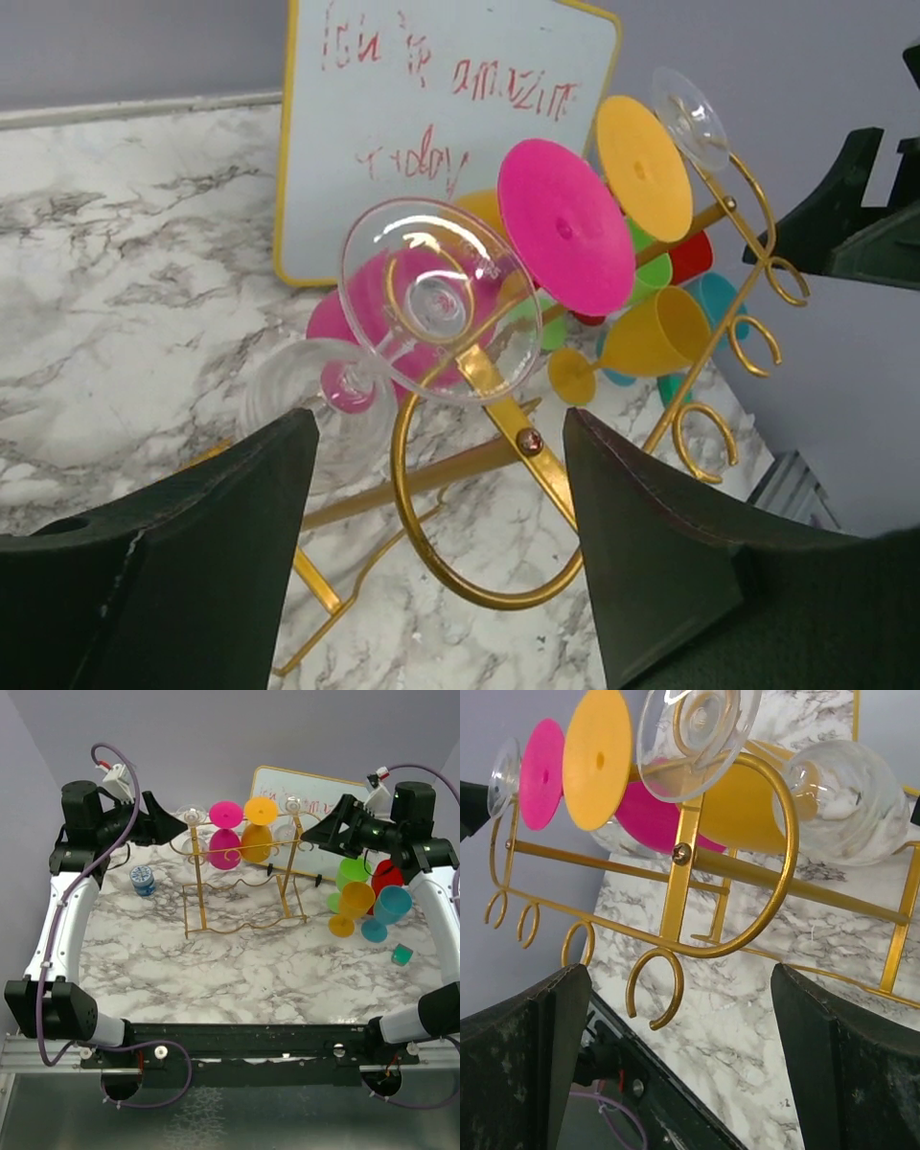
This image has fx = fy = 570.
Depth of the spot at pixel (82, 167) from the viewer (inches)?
18.6
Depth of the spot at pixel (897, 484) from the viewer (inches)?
31.6
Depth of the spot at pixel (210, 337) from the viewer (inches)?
18.7
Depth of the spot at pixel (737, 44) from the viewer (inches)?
28.8
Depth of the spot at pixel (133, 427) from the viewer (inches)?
16.6
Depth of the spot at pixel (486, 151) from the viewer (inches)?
22.0
